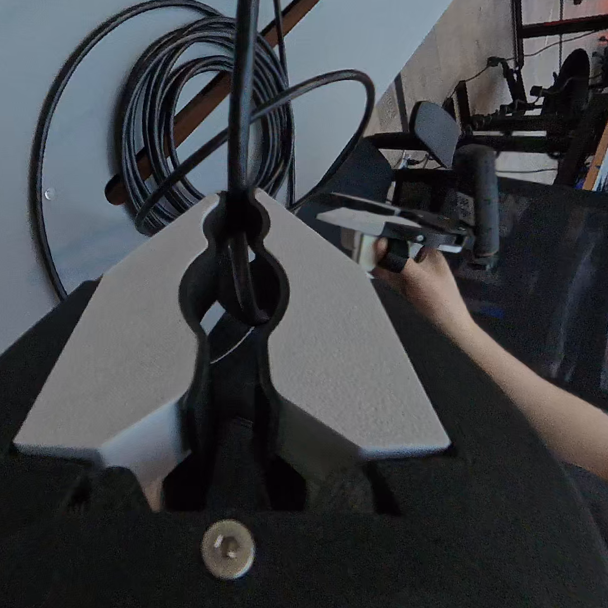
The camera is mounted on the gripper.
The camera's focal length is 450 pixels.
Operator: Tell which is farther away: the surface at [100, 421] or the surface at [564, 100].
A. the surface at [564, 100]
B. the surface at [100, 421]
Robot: A
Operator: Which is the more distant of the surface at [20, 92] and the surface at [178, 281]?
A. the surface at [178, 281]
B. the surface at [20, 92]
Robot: B
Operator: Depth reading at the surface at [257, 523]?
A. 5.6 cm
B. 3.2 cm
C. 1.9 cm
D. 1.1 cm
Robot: A
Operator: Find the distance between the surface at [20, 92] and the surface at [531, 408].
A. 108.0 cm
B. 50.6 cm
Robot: B
